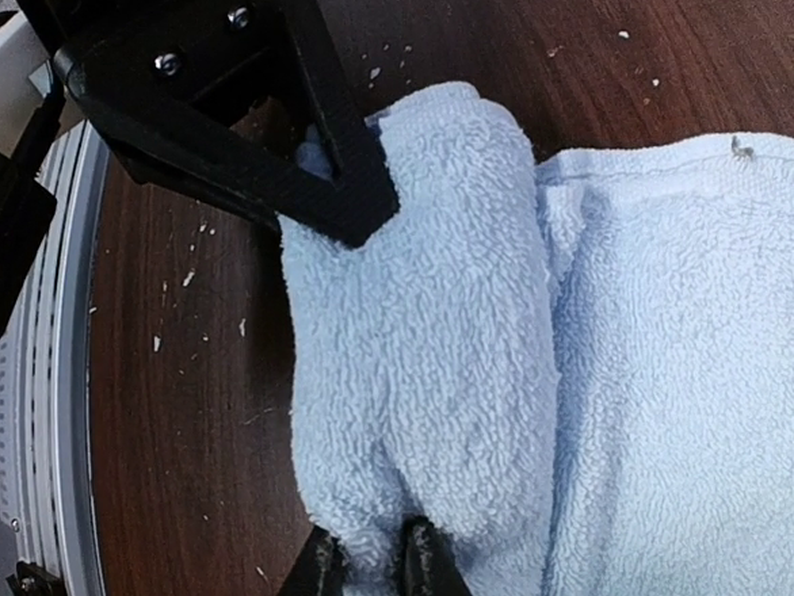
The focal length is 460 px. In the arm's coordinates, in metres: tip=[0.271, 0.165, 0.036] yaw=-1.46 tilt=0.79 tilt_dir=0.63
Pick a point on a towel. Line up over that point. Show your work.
Towel: at (424, 404)
Spot straight below the gripper: (374, 538)
Offset right in the image ≈ 0.016 m
Offset up in the image ≈ 0.030 m
Image right, in the arm's axes = (cos(yaw), sin(yaw)) = (cos(-1.46), sin(-1.46)) = (0.111, -0.994)
Image up, in the arm's axes = (-sin(yaw), cos(yaw)) = (0.994, 0.111)
Move = offset right × image right + offset up × image up = 0.016 × (0.111, -0.994) + 0.030 × (0.994, 0.111) = (0.032, -0.013) m
Goal = tip + move = (0.271, 0.165) + (0.032, -0.013) = (0.303, 0.152) m
Distance to move = √(0.032² + (-0.013)²) = 0.035 m
Lined up before moving (within 0.02 m)? 0.035 ≥ 0.02, so no
